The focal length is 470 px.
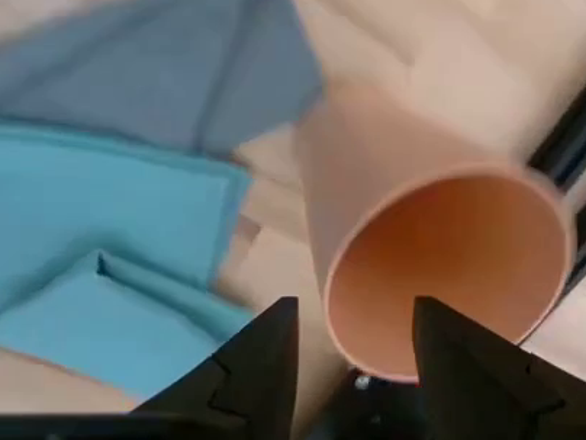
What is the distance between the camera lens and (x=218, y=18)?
0.217m

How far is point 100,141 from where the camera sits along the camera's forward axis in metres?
0.224

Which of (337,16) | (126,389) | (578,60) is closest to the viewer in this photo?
(337,16)

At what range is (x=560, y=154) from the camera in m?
0.252

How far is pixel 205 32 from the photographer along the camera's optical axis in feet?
0.720

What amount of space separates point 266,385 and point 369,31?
20.4cm

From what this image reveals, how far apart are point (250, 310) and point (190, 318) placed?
0.038m

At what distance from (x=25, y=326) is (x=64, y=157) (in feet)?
0.321

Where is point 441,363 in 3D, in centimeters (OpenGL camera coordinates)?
(2.8, -2.7, -8.7)

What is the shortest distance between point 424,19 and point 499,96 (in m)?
0.061

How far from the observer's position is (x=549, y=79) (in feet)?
0.819

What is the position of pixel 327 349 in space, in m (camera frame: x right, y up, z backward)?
(0.024, -0.088, -0.318)

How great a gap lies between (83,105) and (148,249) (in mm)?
76

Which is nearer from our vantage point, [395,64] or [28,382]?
[395,64]

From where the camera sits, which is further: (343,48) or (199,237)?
(199,237)

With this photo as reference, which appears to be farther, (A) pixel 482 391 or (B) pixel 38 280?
(B) pixel 38 280

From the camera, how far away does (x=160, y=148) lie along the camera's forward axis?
0.235 meters

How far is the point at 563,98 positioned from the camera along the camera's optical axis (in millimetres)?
255

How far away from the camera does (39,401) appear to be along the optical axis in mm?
311

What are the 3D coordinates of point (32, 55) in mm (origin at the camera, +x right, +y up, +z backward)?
(-112, 71, -210)

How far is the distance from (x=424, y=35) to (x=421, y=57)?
0.034ft

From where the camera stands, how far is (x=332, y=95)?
242mm

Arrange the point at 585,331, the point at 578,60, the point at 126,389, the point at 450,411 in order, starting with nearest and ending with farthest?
1. the point at 450,411
2. the point at 578,60
3. the point at 126,389
4. the point at 585,331
